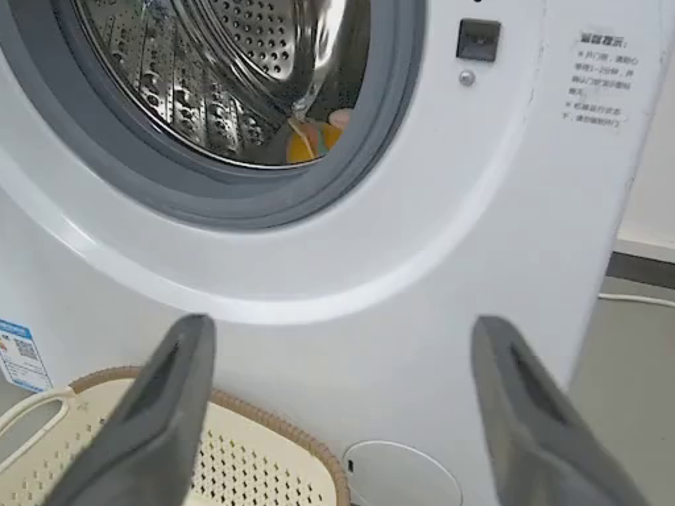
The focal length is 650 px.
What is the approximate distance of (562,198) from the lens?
1.248 ft

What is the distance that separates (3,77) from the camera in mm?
528

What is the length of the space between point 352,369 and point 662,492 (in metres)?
0.402

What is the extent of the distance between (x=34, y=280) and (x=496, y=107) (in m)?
0.473

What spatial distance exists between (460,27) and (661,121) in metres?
0.597

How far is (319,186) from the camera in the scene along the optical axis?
0.463 meters

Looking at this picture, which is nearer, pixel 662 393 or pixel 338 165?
pixel 338 165

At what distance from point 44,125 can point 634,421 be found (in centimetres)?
70.6

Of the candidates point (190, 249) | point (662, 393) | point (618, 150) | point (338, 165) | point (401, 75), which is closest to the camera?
point (618, 150)

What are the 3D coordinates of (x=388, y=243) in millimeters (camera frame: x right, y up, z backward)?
(35, 7, -465)

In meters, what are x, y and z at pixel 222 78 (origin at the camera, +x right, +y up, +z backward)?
(-0.151, 0.225, -0.847)

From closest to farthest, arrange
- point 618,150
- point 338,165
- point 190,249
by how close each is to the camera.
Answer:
point 618,150
point 338,165
point 190,249

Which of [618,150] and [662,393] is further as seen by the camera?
[662,393]

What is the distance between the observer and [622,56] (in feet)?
1.083

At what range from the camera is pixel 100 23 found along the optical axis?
23.22 inches

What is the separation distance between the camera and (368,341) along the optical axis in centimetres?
50.0

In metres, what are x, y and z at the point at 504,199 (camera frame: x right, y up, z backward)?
(0.099, 0.032, -0.394)

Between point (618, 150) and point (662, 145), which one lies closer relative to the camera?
point (618, 150)

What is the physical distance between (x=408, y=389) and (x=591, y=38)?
0.289m

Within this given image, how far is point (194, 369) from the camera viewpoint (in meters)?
0.096

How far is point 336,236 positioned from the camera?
1.582 ft

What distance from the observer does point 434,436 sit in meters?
0.529

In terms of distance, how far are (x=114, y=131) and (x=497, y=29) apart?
1.100ft
